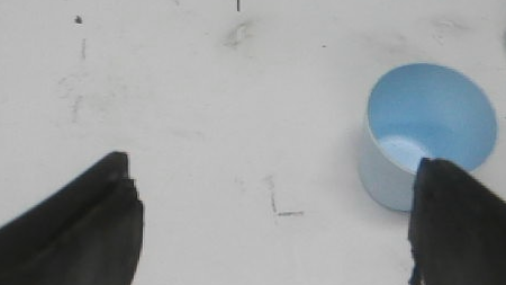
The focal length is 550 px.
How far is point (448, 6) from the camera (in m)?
0.47
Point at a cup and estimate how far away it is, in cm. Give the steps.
Position in the image: (426, 112)
Opposite edges: (358, 167), (480, 89)
Size in pixels = √((480 - 358)² + (167 - 89)²) = 145 px
True size ≈ 9.0 cm
Distance = focal length · true size / size in pixels = 550 · 9.0 / 145 = 34.1 cm
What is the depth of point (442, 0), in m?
0.47
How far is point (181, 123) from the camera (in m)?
0.39
